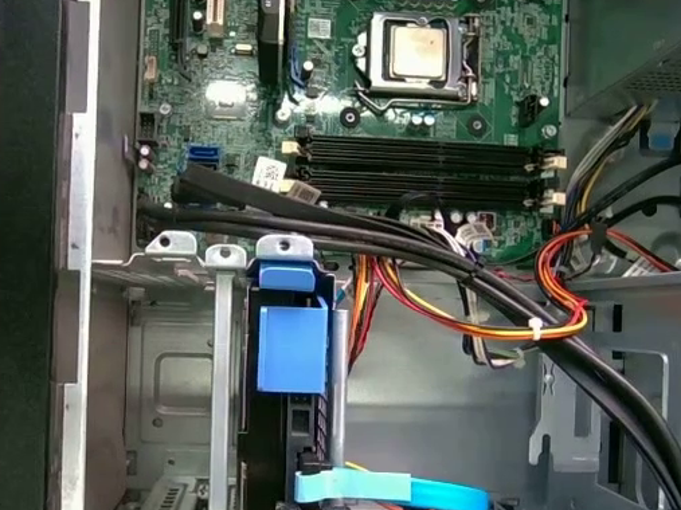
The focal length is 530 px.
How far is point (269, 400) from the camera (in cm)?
16.6
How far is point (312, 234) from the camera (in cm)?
23.4
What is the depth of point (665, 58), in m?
0.249
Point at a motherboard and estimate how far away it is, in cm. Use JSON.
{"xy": [371, 101], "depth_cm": 30.6}
